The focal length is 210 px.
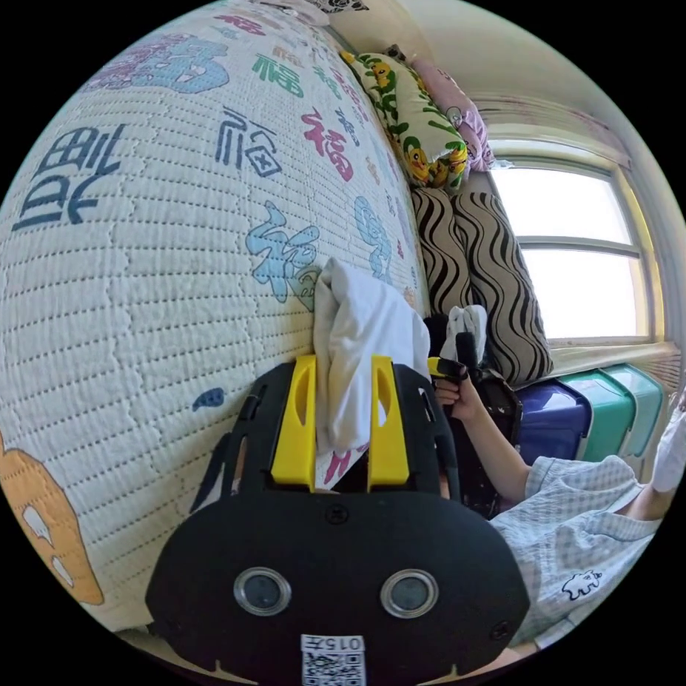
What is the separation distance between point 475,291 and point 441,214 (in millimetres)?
341

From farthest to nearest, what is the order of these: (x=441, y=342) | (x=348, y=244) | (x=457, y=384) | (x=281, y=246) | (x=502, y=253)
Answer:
(x=502, y=253) > (x=441, y=342) > (x=457, y=384) > (x=348, y=244) > (x=281, y=246)

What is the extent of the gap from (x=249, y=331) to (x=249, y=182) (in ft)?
0.28

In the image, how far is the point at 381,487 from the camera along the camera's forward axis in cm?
5.8

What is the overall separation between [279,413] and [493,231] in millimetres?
978

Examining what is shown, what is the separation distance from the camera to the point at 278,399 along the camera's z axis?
0.289 feet

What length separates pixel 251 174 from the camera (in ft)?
0.30

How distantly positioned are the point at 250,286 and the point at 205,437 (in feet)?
0.24

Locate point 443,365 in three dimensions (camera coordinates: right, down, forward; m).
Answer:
(0.181, 0.040, 0.346)

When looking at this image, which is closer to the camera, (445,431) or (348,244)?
(445,431)

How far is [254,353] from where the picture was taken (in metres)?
0.10

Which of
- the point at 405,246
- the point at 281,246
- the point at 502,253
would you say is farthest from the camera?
the point at 502,253

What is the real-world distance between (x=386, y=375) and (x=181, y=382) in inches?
3.65

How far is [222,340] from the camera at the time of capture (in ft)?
0.28

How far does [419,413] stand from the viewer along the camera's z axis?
81 millimetres

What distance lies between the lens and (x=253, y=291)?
99 millimetres

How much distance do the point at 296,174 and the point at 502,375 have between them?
2.972ft

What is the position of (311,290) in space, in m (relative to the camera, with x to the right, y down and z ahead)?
(-0.022, -0.037, 0.140)

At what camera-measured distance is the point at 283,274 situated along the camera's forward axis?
0.12m

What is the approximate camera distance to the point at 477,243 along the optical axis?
67.3 centimetres

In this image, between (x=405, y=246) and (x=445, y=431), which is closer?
(x=445, y=431)

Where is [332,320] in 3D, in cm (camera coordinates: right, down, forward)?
(-0.7, -1.5, 14.2)

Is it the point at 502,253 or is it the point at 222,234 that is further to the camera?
the point at 502,253
